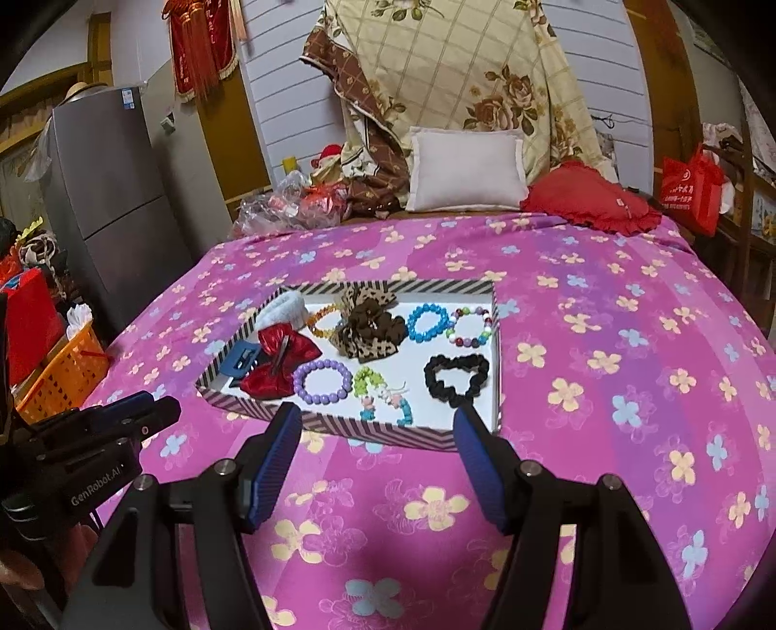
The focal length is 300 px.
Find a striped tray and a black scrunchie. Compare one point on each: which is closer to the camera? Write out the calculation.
Striped tray: pixel (429, 438), depth ≈ 21.8 cm
Black scrunchie: pixel (475, 364), depth ≈ 28.1 cm
Compare the depths: 21.8 < 28.1
Closer to the camera: striped tray
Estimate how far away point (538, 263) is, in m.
0.444
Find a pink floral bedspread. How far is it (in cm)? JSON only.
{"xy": [335, 556], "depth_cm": 17.2}
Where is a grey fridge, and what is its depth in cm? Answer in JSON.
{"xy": [136, 224], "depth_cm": 99.8}
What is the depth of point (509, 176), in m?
0.790
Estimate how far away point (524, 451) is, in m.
0.209
